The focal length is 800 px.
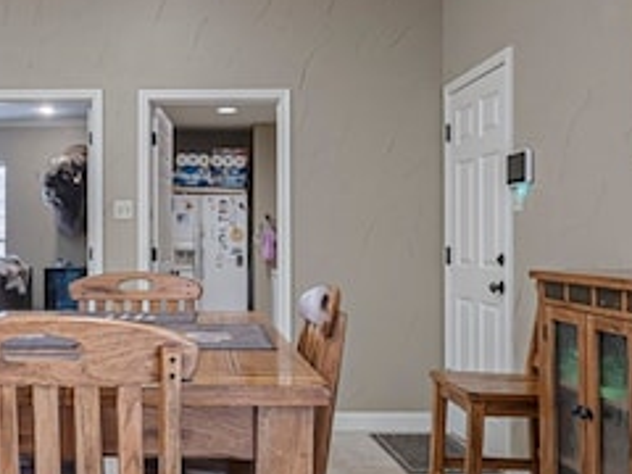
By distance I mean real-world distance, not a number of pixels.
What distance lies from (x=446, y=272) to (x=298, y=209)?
0.90 m

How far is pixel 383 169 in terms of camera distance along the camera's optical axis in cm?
472

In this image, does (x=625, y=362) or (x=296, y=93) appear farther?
(x=296, y=93)

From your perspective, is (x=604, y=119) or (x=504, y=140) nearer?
(x=604, y=119)

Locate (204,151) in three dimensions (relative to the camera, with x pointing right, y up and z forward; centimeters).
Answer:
(-120, 90, 830)

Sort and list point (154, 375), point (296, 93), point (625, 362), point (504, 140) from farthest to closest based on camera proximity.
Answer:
point (296, 93) > point (504, 140) > point (625, 362) > point (154, 375)

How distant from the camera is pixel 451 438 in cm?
457

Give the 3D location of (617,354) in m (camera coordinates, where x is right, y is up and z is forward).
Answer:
(0.78, -0.31, 2.29)

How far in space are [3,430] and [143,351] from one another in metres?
0.25

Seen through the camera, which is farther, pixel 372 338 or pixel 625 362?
pixel 372 338

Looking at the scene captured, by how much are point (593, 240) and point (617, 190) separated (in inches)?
9.4

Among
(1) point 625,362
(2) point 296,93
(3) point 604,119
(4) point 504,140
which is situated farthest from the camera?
(2) point 296,93

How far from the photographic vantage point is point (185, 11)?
4518 millimetres

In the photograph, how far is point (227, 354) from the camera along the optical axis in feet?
5.97

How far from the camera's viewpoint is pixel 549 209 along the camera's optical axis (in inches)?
137

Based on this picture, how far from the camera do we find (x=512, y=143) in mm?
3823

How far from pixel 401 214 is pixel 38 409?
3665 millimetres

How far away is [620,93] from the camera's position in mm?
2926

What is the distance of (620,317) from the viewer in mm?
2240

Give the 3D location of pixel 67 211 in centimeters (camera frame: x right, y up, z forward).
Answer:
(-275, 28, 851)

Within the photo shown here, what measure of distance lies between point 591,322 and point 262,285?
595cm

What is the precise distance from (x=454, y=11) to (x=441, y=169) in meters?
0.87

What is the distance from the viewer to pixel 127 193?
4.50 metres
